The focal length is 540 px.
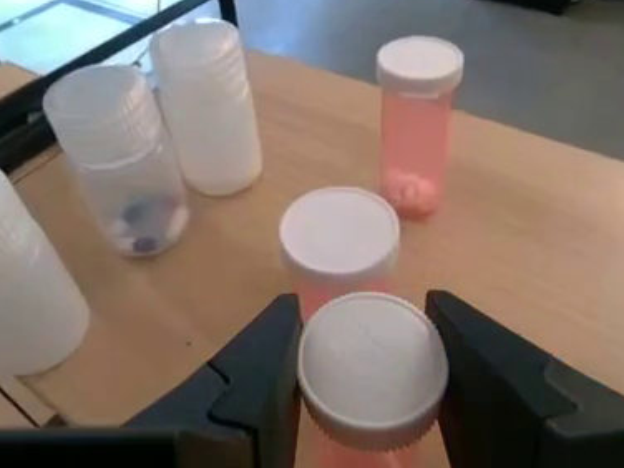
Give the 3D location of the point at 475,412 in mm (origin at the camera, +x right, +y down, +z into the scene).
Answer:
(23, 26, 77)

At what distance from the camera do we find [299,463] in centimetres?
14.5

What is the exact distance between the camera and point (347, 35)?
231.0 centimetres

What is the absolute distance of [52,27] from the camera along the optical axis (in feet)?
8.27

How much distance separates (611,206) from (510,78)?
2.02m

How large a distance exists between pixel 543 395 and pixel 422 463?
8.7 centimetres

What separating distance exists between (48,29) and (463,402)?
9.555ft

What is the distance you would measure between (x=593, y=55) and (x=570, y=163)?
225.5 cm

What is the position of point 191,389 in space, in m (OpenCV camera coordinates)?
(-0.015, 0.019, 0.067)

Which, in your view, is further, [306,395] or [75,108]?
[75,108]

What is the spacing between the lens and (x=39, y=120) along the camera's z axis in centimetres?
48.9

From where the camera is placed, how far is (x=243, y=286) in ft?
0.61

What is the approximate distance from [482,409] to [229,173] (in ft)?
0.51

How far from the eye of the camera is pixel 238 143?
8.02 inches

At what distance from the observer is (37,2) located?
2724mm

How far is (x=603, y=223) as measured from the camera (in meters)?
0.20

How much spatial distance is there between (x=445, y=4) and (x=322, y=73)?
2.48m

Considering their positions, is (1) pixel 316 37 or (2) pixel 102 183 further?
(1) pixel 316 37

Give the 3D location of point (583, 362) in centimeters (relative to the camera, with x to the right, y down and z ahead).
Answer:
(8.2, 3.9, 16.2)

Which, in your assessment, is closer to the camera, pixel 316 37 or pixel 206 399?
pixel 206 399

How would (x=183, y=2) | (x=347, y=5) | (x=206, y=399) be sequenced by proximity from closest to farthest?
(x=206, y=399)
(x=183, y=2)
(x=347, y=5)

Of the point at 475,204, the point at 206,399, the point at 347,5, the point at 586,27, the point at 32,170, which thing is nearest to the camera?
the point at 206,399

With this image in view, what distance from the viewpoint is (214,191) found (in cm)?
21.7
